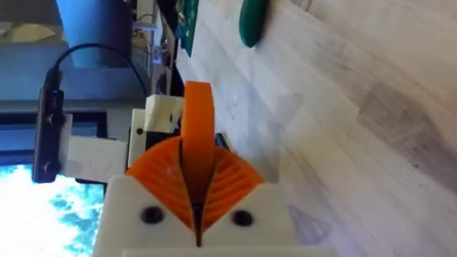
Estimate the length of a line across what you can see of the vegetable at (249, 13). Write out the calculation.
Physical size ≈ 3.5 cm
Edge pixels: (241, 12), (265, 17)
Apparent size = √((265 - 241)² + (17 - 12)²) = 25 px
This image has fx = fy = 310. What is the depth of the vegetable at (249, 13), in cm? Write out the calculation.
Distance = focal length × physical size / apparent size = 310 × 3.5 / 25 = 43.4 cm
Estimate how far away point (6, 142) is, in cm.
281.8
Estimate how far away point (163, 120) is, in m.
0.367
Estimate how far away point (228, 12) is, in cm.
56.2
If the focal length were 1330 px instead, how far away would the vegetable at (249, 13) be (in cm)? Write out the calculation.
Distance = focal length × physical size / apparent size = 1330 × 3.5 / 25 = 186.2 cm
